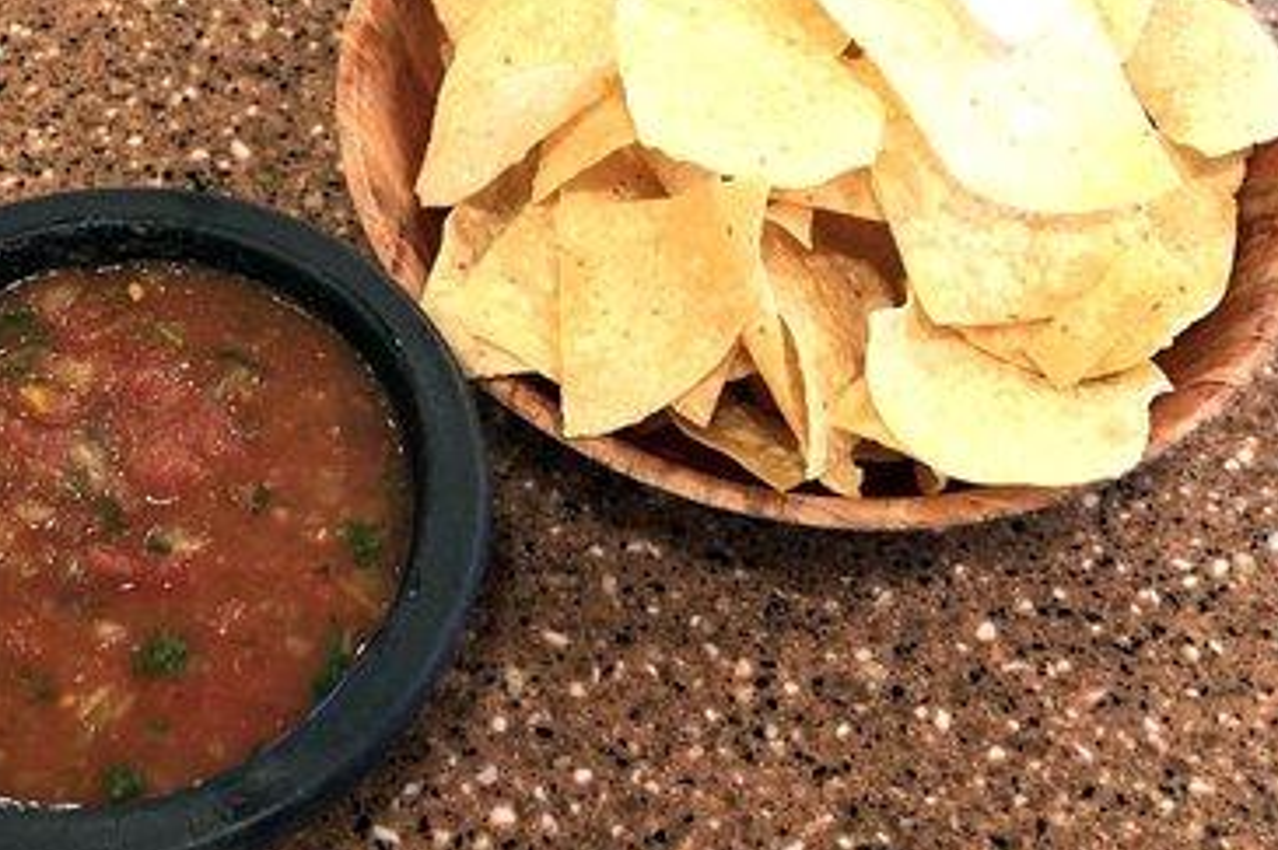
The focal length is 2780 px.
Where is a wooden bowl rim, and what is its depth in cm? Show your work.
Location: (835, 501)
Opposite edges: (351, 5), (1227, 397)
Size in pixels = sqrt((1227 - 351)^2 + (397 - 5)^2) = 960 px
Real size: about 17.6 cm
Distance = focal length * real size / size in pixels = 2780 * 17.6 / 960 = 51.0 cm
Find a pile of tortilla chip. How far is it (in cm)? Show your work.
Location: (831, 145)
Opposite edges: (446, 75), (1230, 215)
Size in pixels = sqrt((1230 - 446)^2 + (215 - 75)^2) = 796 px
Real size: about 15.3 cm
Distance = focal length * real size / size in pixels = 2780 * 15.3 / 796 = 53.4 cm
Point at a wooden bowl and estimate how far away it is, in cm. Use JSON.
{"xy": [660, 456], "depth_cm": 52.9}
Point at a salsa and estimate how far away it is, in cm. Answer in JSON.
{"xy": [103, 536], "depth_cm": 47.9}
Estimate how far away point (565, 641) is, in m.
0.538
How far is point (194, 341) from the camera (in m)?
0.502
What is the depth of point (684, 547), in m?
0.550
